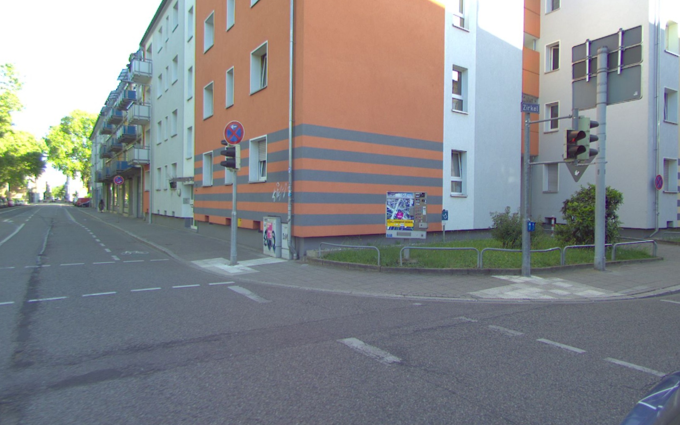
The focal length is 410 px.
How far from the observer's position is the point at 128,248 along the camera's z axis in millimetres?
12966

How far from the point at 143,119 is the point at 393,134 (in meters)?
21.0

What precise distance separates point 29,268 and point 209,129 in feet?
29.3

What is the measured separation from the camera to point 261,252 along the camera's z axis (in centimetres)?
1191

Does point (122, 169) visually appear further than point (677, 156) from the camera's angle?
Yes

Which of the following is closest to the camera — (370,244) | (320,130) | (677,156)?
(320,130)

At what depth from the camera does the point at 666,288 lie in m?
8.00

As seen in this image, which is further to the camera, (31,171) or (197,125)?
(31,171)

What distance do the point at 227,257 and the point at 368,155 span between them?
4787 millimetres

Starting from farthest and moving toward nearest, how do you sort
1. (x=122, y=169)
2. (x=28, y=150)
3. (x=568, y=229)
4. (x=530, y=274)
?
1. (x=28, y=150)
2. (x=122, y=169)
3. (x=568, y=229)
4. (x=530, y=274)

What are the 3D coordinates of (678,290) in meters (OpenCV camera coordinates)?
(6.41, 1.42, 8.03)

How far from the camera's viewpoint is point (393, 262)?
9.35m

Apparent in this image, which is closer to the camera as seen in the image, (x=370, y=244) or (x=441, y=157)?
(x=370, y=244)

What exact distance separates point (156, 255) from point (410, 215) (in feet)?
23.9

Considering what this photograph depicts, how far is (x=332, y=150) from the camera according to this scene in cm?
1085

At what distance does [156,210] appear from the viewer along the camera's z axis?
82.0 feet

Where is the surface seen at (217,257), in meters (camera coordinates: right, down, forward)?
(-3.42, 1.19, 11.22)

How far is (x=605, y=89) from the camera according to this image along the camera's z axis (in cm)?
961

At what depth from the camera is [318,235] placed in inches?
430

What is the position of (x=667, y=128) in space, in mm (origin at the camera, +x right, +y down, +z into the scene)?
(13114, -3265, 16724)

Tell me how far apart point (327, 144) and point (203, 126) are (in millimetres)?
8501

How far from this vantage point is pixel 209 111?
17.2 meters

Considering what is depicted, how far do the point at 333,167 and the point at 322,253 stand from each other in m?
2.27
